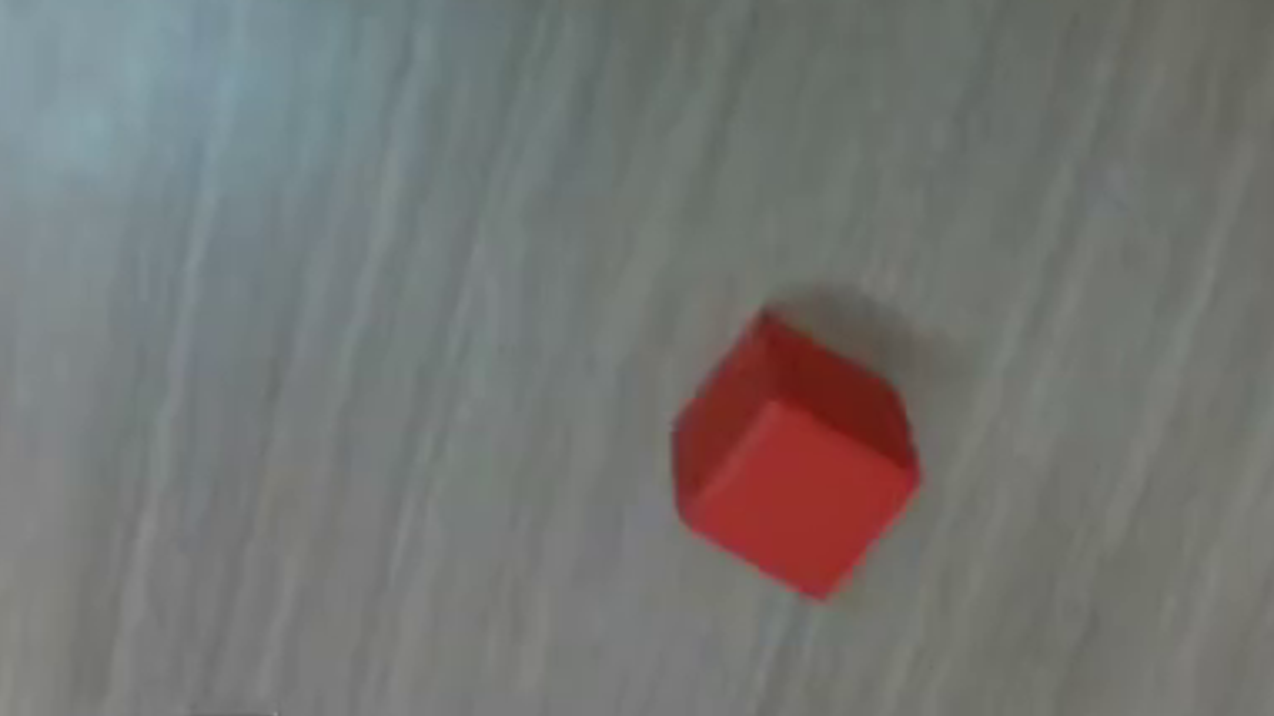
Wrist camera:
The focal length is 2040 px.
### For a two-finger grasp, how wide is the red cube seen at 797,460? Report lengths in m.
It measures about 0.034m.

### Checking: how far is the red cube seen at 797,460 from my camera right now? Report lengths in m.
0.288m, roughly.

